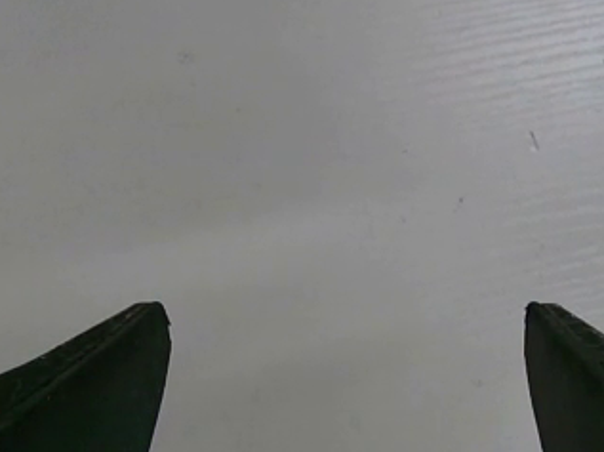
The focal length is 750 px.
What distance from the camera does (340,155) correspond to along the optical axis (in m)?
0.280

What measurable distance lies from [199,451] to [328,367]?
6.2 centimetres

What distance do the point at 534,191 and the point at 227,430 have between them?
0.149 m

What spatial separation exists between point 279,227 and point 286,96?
49mm

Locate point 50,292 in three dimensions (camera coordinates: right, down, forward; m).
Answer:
(-0.098, 0.026, 0.300)

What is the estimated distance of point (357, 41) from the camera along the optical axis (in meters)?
0.277

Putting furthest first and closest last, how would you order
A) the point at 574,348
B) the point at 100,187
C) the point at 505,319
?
1. the point at 100,187
2. the point at 505,319
3. the point at 574,348

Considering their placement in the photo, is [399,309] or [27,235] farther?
[27,235]

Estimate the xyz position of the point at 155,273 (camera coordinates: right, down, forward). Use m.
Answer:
(-0.056, 0.018, 0.293)

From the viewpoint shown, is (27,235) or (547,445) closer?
(547,445)

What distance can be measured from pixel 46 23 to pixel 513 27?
0.578 ft

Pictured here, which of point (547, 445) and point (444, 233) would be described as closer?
point (547, 445)

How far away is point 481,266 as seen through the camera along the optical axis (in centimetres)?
27.4

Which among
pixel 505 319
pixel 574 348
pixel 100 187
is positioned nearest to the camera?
pixel 574 348

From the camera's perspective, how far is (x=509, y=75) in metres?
0.269

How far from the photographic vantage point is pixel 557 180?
26.8cm

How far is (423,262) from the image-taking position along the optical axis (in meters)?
0.277

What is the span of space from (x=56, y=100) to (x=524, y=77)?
6.99 inches

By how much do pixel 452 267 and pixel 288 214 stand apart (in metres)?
0.065

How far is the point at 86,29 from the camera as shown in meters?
0.292

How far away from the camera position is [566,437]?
114mm

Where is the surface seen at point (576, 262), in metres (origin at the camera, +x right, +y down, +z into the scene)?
(0.102, 0.013, 0.269)

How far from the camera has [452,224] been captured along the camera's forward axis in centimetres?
27.5
